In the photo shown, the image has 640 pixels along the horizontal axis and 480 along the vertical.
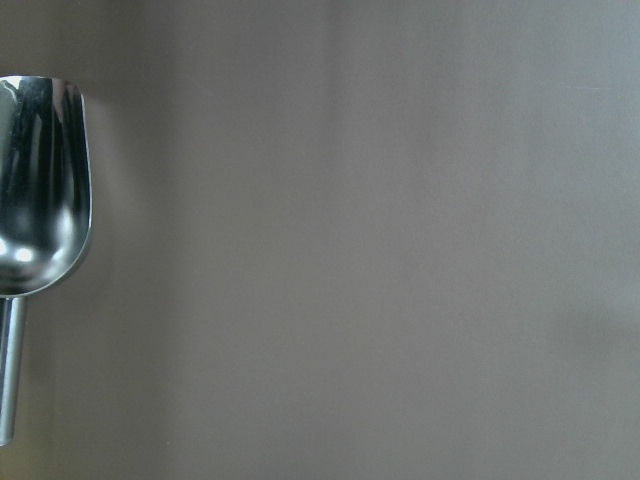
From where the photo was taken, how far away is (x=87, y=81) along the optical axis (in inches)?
12.63

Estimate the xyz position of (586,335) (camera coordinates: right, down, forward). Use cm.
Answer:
(21.5, 7.9, 37.5)

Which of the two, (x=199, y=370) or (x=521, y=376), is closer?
(x=199, y=370)

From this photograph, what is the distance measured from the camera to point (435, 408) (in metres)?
0.372

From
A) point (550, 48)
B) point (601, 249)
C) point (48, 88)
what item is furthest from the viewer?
point (601, 249)

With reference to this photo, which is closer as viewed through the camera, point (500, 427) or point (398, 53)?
point (398, 53)

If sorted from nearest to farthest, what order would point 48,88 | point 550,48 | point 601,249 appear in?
point 48,88 < point 550,48 < point 601,249

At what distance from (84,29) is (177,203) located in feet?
0.437

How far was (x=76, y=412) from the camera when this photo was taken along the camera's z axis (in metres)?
0.348

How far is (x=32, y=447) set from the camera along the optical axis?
34.8cm

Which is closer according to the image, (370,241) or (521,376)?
(370,241)

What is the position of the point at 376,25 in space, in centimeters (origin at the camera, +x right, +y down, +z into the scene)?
(4.0, -15.3, 33.2)

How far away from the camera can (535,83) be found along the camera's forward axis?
347 millimetres

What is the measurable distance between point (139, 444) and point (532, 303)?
326 millimetres

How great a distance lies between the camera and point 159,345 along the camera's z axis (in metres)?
0.347

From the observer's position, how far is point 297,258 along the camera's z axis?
34.8 centimetres

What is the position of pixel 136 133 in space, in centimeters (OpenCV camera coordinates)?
(-13.1, -7.5, 32.8)

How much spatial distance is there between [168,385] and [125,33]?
0.256 metres

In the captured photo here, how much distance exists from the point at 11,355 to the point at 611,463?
470mm

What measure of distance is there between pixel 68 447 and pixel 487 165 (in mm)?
384

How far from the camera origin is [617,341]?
378mm

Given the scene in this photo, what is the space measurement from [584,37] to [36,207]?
411 millimetres

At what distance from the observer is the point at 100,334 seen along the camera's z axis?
0.343m
